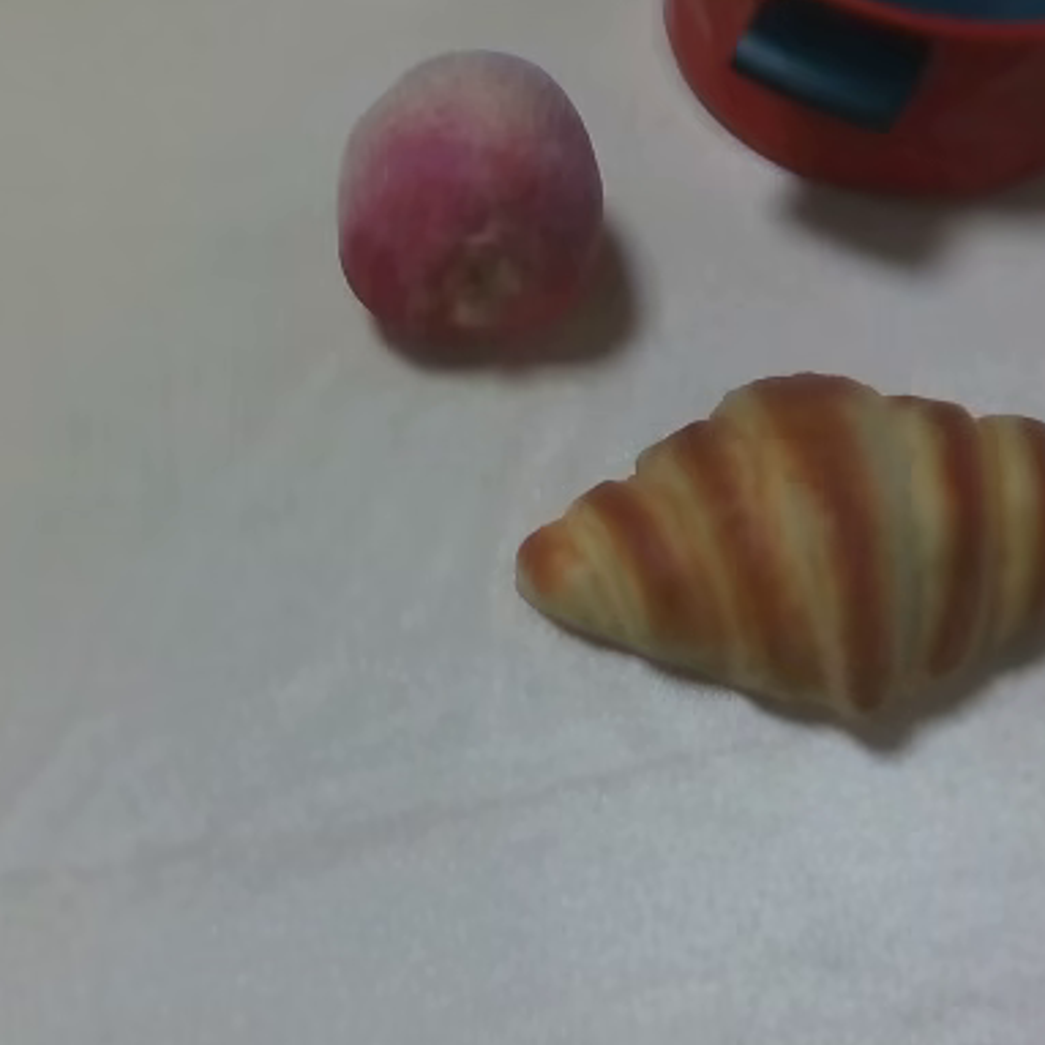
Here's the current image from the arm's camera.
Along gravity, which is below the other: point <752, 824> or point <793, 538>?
point <752, 824>
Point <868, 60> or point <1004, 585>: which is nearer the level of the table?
point <1004, 585>
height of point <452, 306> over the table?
about 2.8 cm
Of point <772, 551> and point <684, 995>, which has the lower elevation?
point <684, 995>
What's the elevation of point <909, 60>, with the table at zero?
about 6.1 cm
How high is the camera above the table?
about 35.9 cm
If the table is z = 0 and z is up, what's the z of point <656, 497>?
about 3.1 cm
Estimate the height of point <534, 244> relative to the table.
about 4.6 cm
